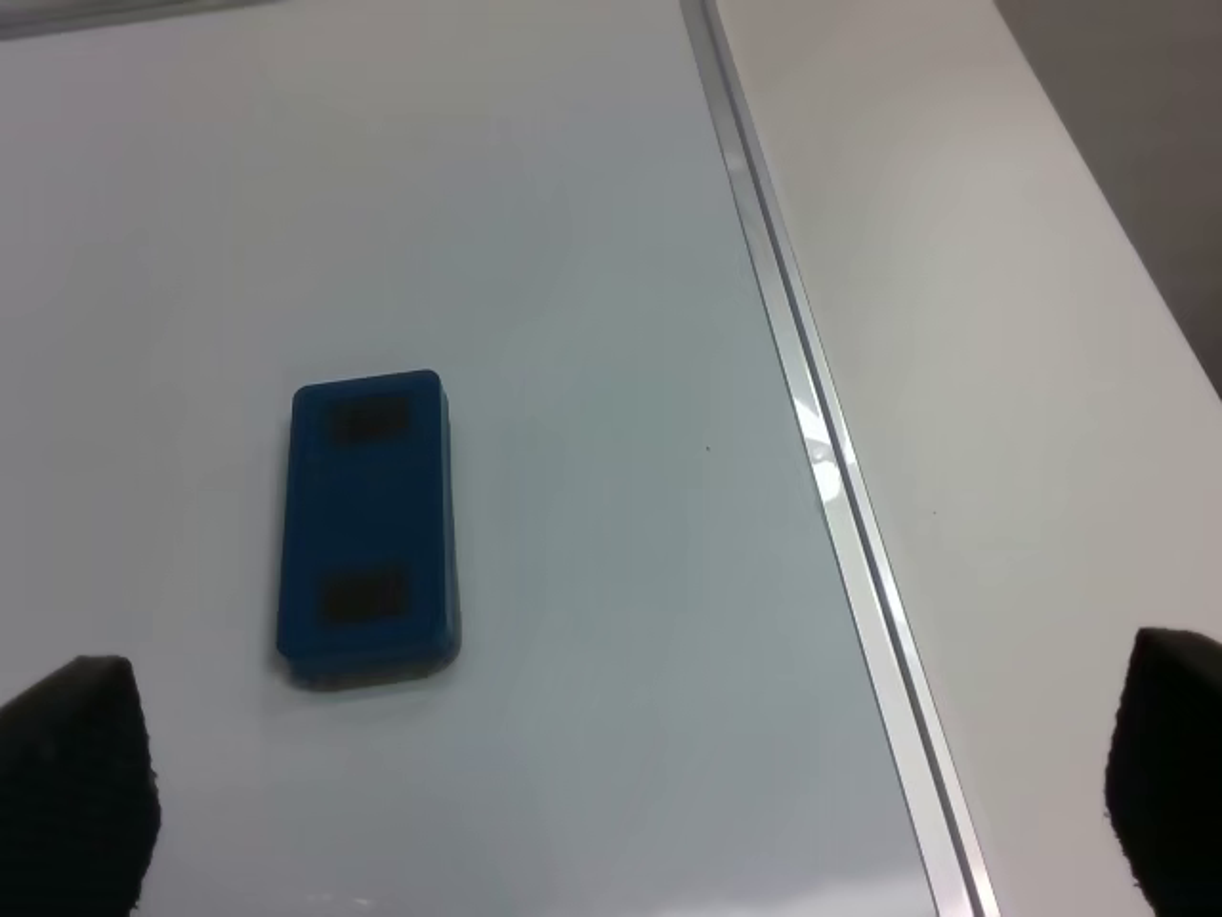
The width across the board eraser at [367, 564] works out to 5.6 centimetres.
